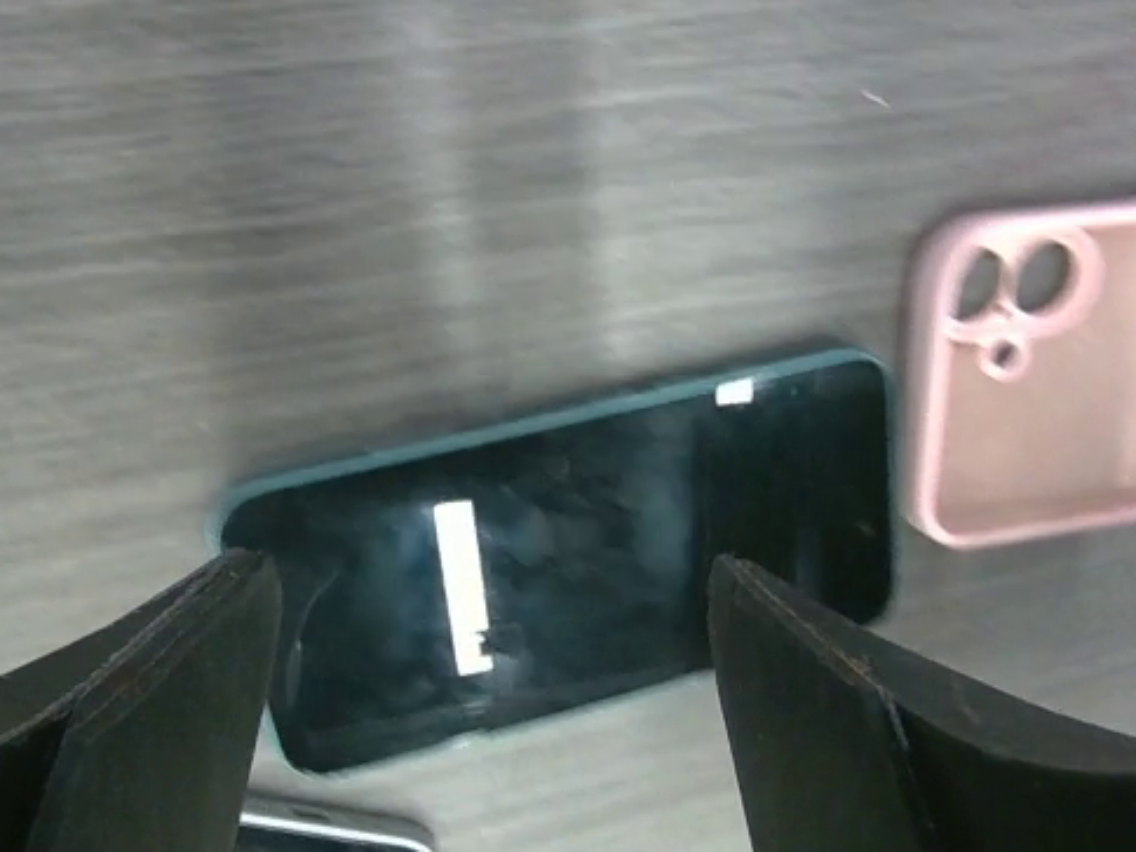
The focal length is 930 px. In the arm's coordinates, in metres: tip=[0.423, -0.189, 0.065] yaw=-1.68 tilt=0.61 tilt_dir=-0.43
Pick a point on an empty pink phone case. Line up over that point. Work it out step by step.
Empty pink phone case: pixel (1085, 367)
Where the gripper would land: (447, 485)
Error right in the picture ≈ 0.155 m
Error up in the picture ≈ 0.017 m
Picture right, in the arm's axes = (cos(yaw), sin(yaw)) = (cos(-1.68), sin(-1.68)) = (-0.109, -0.994)
Picture up, in the arm's axes = (-sin(yaw), cos(yaw)) = (0.994, -0.109)
Move = error right × picture right + error up × picture up = 0.155 × (-0.109, -0.994) + 0.017 × (0.994, -0.109) = (0.000, -0.156) m
Target = tip + move = (0.423, -0.189) + (0.000, -0.156) = (0.423, -0.345) m
Length of the move = √(0.000² + (-0.156)²) = 0.156 m
Already lined up (within 0.02 m)? 0.156 ≥ 0.02, so no
